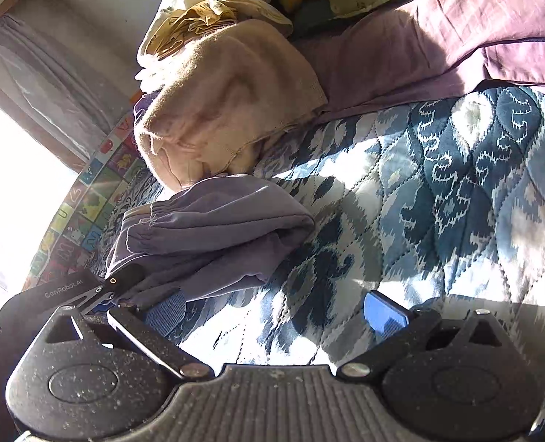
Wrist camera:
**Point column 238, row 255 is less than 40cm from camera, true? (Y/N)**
Y.

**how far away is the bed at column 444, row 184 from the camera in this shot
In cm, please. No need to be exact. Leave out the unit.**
17

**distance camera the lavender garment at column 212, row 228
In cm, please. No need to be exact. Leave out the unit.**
18

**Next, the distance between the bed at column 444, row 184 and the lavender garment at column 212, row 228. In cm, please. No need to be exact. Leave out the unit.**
17

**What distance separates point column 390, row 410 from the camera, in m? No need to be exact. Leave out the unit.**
0.04

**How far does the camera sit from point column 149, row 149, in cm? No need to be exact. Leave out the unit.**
38

